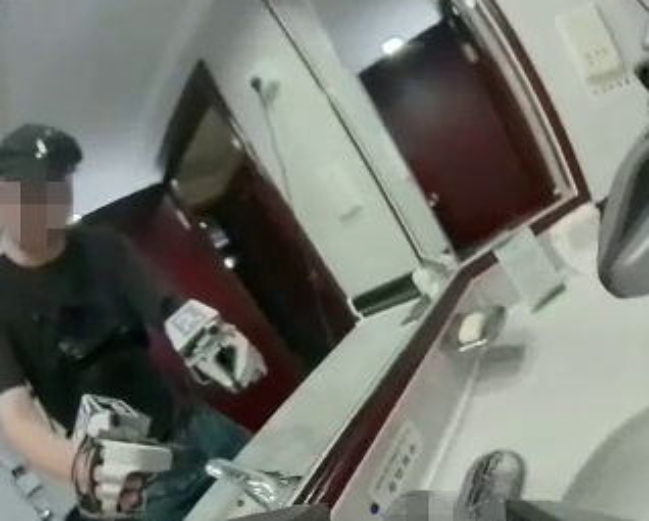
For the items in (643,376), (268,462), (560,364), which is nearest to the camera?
(643,376)

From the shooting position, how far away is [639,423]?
157mm

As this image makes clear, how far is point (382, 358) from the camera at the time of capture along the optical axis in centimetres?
68.3

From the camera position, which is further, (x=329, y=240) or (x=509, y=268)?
(x=329, y=240)

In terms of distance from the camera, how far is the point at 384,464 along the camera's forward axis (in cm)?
25.5

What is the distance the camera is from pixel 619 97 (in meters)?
0.441

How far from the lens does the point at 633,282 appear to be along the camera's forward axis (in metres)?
0.096

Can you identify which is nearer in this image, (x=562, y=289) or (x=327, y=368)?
(x=562, y=289)

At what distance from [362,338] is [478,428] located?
0.634 m

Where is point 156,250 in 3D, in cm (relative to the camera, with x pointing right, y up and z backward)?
(-81.1, 7.7, -152.6)

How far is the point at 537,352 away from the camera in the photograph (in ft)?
1.166

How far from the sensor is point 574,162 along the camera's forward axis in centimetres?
54.2

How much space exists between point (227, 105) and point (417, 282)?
93.6 cm

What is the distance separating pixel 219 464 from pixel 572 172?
2.696 ft

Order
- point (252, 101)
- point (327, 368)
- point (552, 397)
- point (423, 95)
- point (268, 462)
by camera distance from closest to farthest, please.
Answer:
1. point (552, 397)
2. point (268, 462)
3. point (327, 368)
4. point (252, 101)
5. point (423, 95)

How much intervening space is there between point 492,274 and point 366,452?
398 millimetres

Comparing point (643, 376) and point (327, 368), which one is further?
point (327, 368)

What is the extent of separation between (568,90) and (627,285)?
2.176 feet

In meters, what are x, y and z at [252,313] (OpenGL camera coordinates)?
(-0.399, -0.276, -1.720)

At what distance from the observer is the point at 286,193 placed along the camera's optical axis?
1.126 metres

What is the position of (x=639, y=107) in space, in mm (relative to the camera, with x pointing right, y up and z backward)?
(580, 370, -416)

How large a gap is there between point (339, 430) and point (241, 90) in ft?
3.765

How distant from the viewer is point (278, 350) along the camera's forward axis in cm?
172.2
